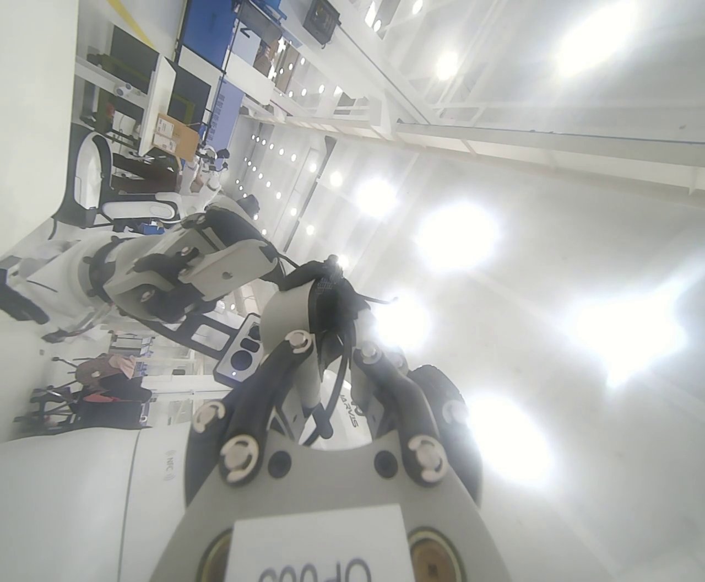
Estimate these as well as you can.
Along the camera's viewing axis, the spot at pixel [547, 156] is 248.0 cm out.
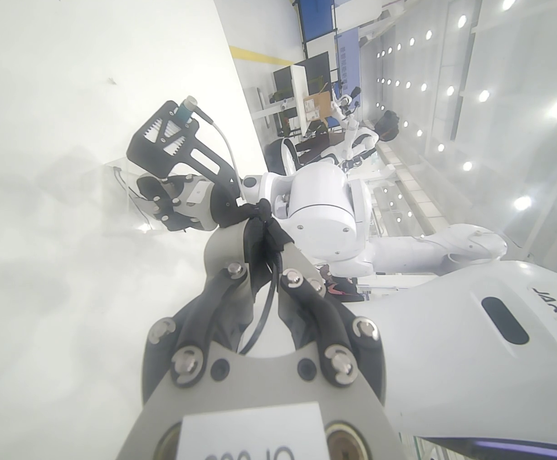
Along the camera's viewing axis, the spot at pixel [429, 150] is 544.9 cm out.
